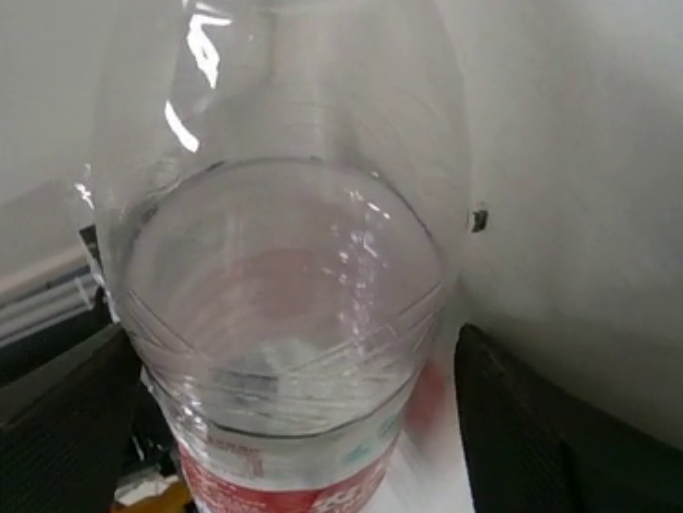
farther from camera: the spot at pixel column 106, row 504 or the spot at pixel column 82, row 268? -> The spot at pixel column 82, row 268 is farther.
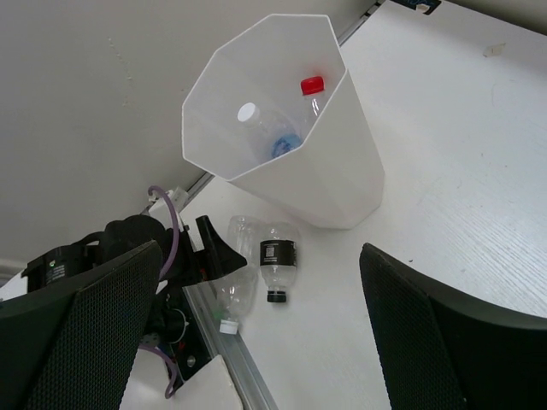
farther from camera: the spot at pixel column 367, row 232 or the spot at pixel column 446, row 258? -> The spot at pixel column 367, row 232 is farther.
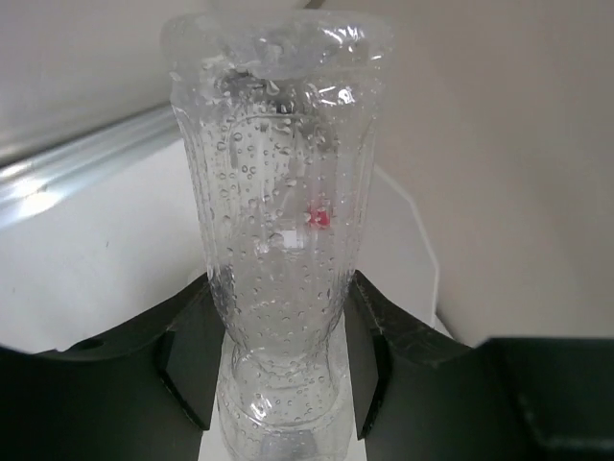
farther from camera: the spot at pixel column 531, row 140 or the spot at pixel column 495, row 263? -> The spot at pixel column 495, row 263 is farther.
